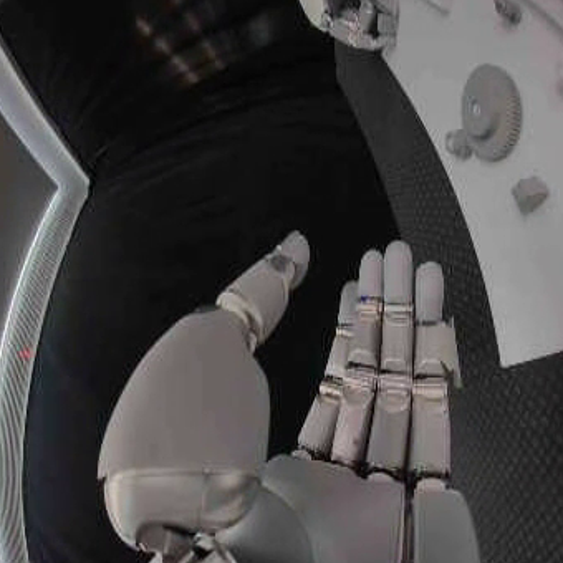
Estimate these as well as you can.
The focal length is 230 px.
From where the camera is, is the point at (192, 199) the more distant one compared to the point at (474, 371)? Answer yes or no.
yes

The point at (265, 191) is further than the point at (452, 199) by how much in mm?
around 755 millimeters

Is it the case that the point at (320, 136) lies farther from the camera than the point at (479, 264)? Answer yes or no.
yes

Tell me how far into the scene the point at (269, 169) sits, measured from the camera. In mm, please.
around 1004 millimeters

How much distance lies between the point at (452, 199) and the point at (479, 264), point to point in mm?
around 62 millimeters

